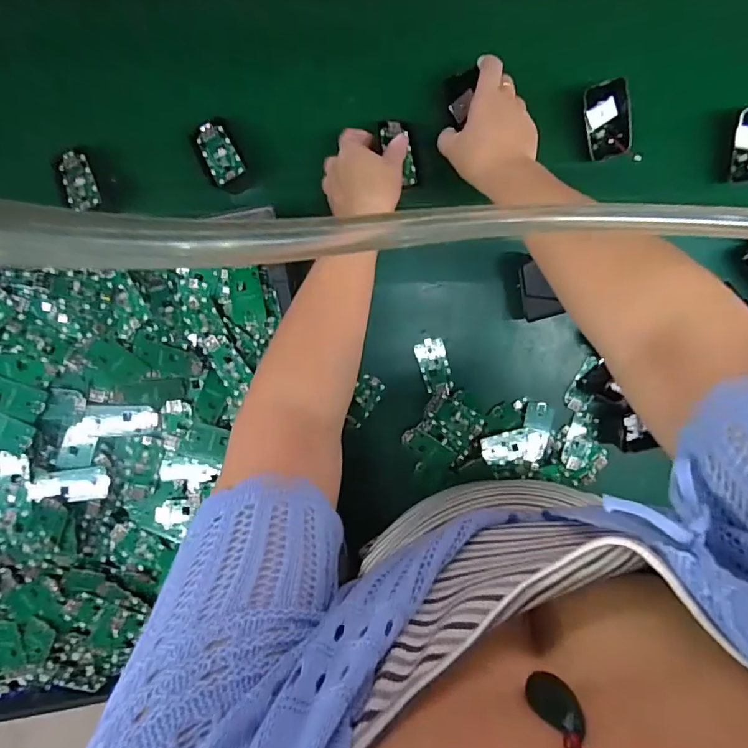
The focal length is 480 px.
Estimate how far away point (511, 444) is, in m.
0.530
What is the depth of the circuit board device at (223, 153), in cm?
48.0
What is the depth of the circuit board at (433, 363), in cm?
53.0
